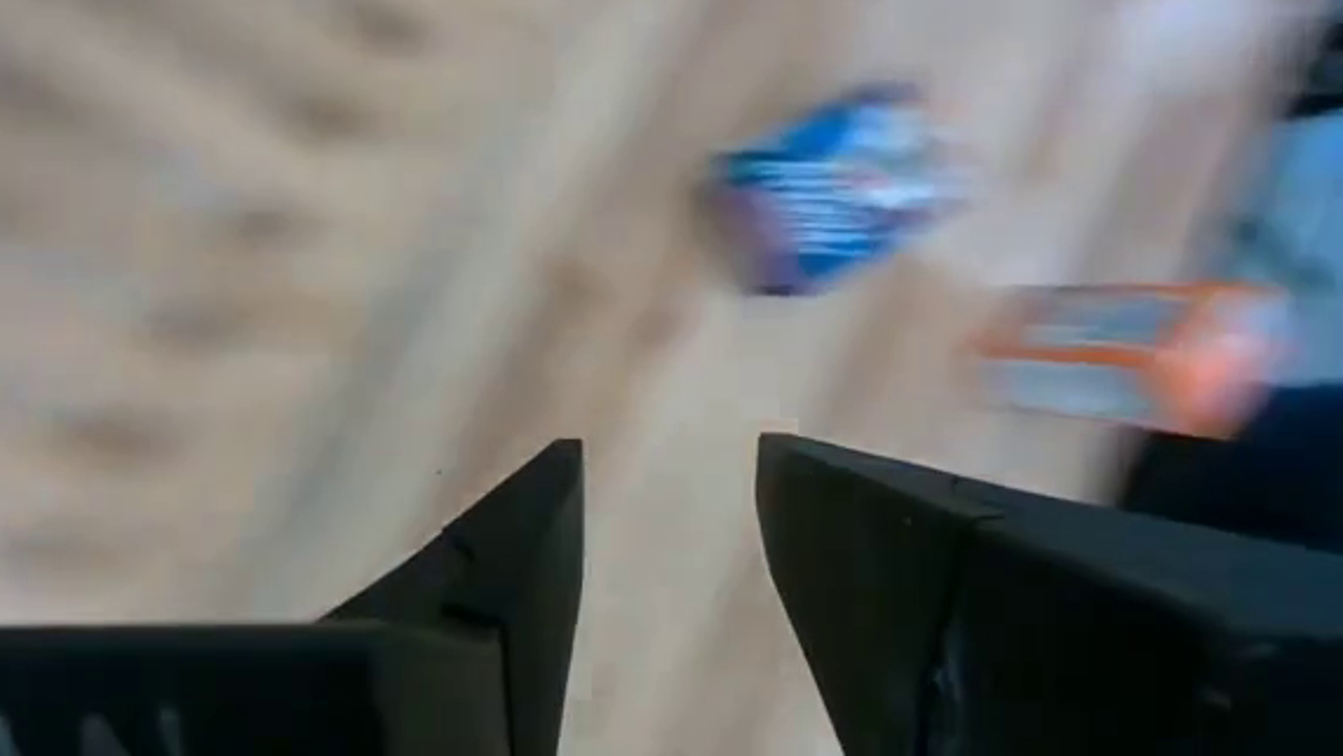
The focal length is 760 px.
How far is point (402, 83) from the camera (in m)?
0.33
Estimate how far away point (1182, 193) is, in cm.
52.3
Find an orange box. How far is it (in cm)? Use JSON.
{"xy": [1151, 355], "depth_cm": 36.6}
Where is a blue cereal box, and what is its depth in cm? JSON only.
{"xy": [834, 184], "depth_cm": 36.8}
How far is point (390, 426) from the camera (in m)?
0.34
